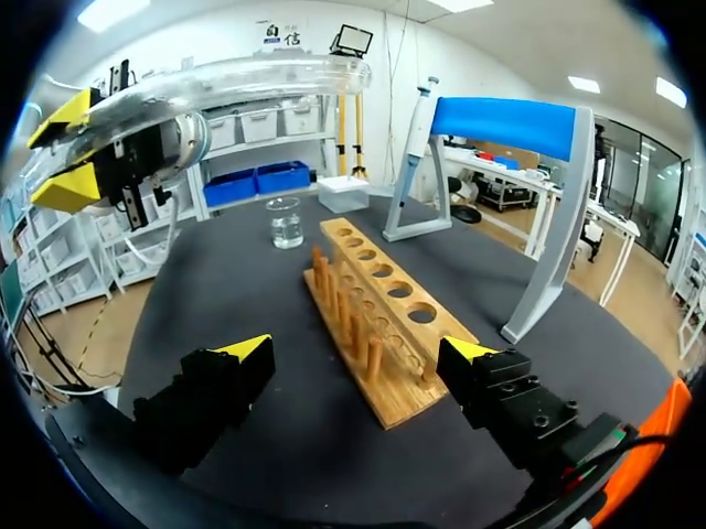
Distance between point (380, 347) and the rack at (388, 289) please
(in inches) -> Straight line: 2.1 inches.
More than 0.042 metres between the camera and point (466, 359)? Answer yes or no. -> Yes
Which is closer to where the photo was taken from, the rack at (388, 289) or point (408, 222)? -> I'd say the rack at (388, 289).
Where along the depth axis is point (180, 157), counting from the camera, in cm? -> It's about 17.9 centimetres away.
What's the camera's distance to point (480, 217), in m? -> Point (480, 217) sits about 1.652 metres away.
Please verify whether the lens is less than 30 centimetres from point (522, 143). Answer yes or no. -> Yes
